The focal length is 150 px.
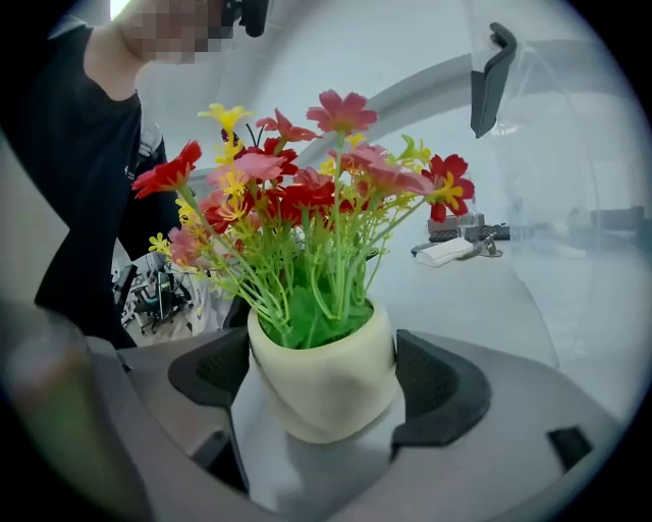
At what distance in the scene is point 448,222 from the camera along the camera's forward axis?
1.617 feet

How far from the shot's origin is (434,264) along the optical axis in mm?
268

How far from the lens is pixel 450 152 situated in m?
0.472

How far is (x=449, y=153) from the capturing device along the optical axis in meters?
0.477

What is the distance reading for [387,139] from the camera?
26.08 inches

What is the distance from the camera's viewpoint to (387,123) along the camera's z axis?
625 millimetres

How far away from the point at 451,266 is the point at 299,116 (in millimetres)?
1331

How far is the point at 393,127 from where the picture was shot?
2.010 ft

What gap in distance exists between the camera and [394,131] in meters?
0.616

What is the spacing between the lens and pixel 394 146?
2.141ft

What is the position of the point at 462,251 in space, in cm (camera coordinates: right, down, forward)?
(30.9, -1.2, 27.2)

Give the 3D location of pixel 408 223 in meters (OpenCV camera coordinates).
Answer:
(0.462, -0.177, 0.760)

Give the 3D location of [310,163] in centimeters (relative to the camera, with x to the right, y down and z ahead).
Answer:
(-10.1, -77.3, 116.6)
